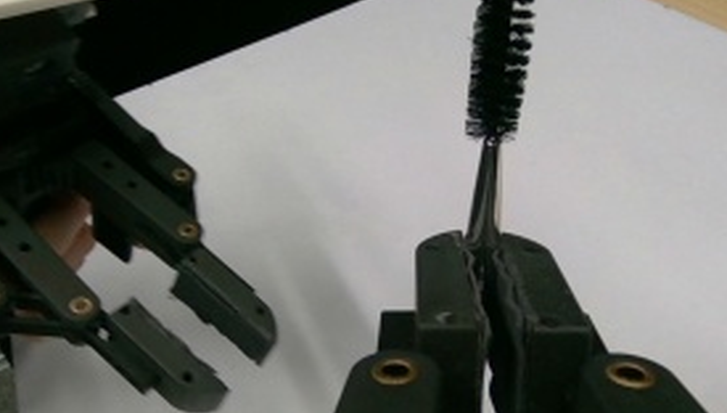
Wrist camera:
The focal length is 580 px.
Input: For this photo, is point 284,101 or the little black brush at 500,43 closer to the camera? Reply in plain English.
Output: The little black brush at 500,43.
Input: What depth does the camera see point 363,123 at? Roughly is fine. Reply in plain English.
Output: About 0.41 metres from the camera.
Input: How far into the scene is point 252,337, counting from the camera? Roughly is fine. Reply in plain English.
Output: It's about 0.19 metres away.
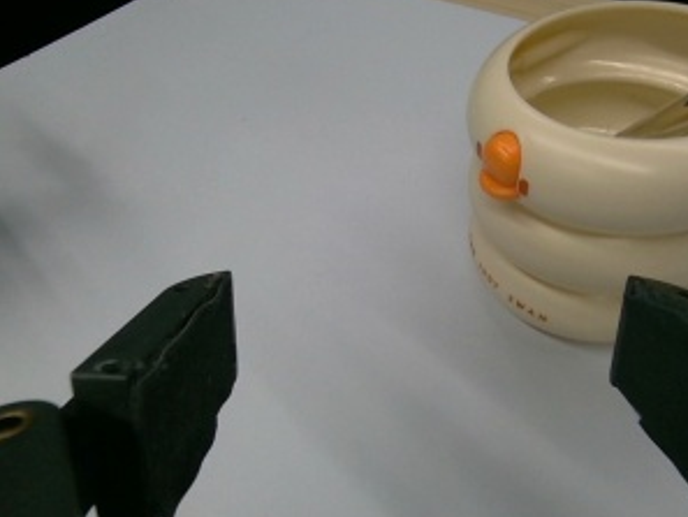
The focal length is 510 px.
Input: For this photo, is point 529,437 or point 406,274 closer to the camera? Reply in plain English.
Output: Point 529,437.
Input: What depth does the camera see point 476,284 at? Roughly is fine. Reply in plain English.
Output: About 0.23 metres from the camera.
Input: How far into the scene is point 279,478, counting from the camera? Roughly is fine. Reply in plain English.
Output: It's about 0.20 metres away.
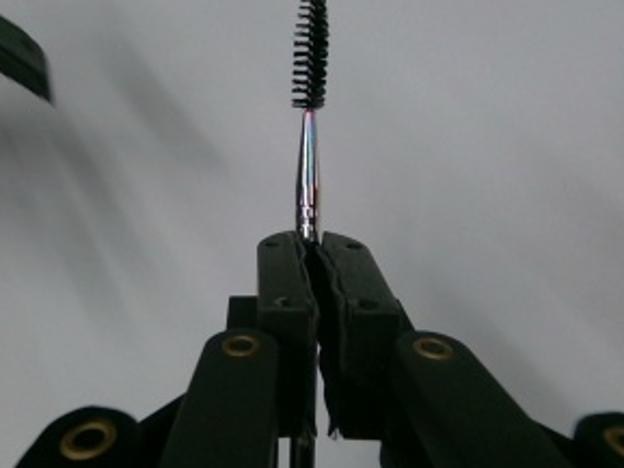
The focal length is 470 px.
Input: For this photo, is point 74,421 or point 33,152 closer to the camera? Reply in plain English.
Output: Point 74,421.
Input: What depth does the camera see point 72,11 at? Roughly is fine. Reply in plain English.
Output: About 0.30 metres from the camera.
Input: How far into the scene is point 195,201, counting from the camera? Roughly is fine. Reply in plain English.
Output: It's about 0.23 metres away.
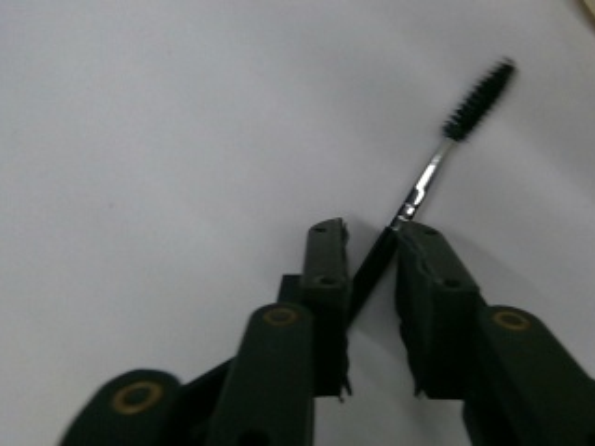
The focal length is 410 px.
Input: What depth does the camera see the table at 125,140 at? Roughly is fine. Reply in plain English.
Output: About 0.12 metres from the camera.
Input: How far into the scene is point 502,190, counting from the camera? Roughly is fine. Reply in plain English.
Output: It's about 0.11 metres away.
